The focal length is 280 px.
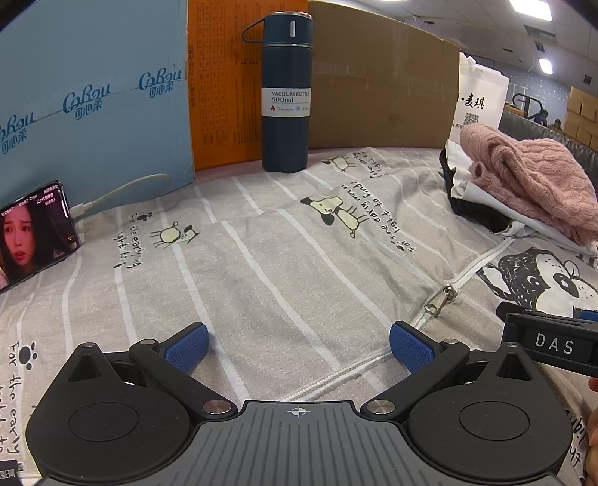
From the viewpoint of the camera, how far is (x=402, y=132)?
1.752 ft

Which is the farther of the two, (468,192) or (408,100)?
(408,100)

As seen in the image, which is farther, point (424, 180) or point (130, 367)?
point (424, 180)

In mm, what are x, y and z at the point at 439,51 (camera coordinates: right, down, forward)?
(309, -469, 439)

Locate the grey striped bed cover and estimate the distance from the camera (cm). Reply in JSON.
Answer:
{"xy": [280, 269], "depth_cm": 18.9}

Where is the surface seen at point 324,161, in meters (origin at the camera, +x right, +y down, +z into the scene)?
(0.033, -0.142, 0.388)

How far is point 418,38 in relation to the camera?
0.404 metres

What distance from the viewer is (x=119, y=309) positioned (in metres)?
0.147

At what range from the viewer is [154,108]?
0.813 ft

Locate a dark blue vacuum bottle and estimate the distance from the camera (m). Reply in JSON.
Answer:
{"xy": [286, 97], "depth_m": 0.312}

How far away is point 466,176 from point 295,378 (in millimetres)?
326

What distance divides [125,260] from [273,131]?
24.6 cm

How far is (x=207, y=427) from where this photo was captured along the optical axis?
0.054 metres

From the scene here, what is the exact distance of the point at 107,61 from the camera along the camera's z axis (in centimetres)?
17.5

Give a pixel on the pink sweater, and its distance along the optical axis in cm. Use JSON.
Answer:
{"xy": [531, 180], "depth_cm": 22.2}

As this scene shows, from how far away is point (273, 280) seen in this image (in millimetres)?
181

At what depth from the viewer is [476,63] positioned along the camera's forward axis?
51.0 centimetres

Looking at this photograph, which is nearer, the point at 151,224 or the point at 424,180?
the point at 151,224

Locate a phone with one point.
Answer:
[30,236]

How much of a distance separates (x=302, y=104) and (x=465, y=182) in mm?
226

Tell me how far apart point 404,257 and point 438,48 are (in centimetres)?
57.1
